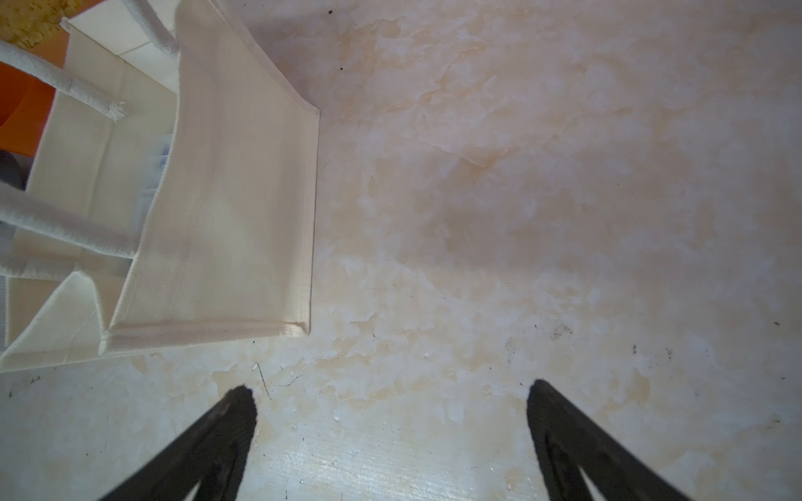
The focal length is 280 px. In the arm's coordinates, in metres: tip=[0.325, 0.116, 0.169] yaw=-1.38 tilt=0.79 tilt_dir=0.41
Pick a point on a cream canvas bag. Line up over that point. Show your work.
Cream canvas bag: at (215, 280)
Spot straight below the gripper: (432, 362)
Error right in the picture ≈ -0.139 m
Error up in the picture ≈ 0.053 m
Picture right, in the arm's axes = (cos(yaw), sin(yaw)) = (cos(-1.38), sin(-1.38)) = (0.190, -0.982)
Picture up, in the arm's axes = (-sin(yaw), cos(yaw)) = (0.982, 0.190)
Move = error right · picture right + error up · picture up = -0.139 · (0.190, -0.982) + 0.053 · (0.982, 0.190) = (0.026, 0.147) m
New position = tip + move = (0.325, 0.116) + (0.026, 0.147) = (0.351, 0.263) m
Length of the move = √(0.026² + 0.147²) = 0.149 m
Lined up before the move (within 0.02 m)? 0.149 ≥ 0.02, so no
